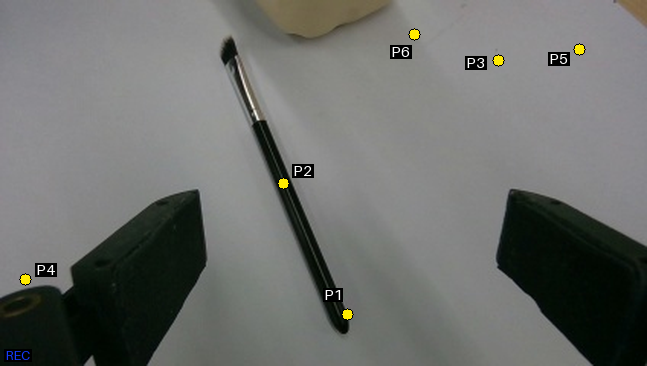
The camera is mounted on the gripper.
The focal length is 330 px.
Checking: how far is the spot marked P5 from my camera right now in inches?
8.1 in
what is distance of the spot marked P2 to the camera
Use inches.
6.1 in
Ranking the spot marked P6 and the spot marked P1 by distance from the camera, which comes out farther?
The spot marked P6
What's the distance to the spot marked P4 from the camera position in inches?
5.2 in
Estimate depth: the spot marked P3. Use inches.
7.7 in
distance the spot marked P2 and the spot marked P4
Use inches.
4.4 in
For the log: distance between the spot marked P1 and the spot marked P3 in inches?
6.7 in
